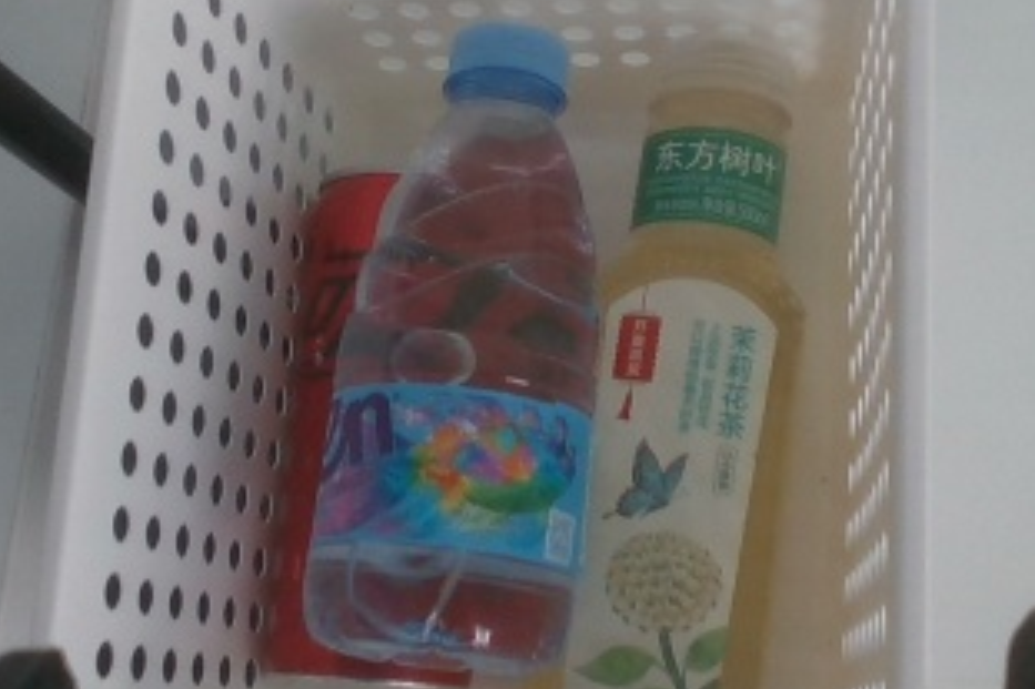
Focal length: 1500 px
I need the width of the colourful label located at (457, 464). approx. 1.3 inches
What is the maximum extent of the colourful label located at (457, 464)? approx. 2.4 inches
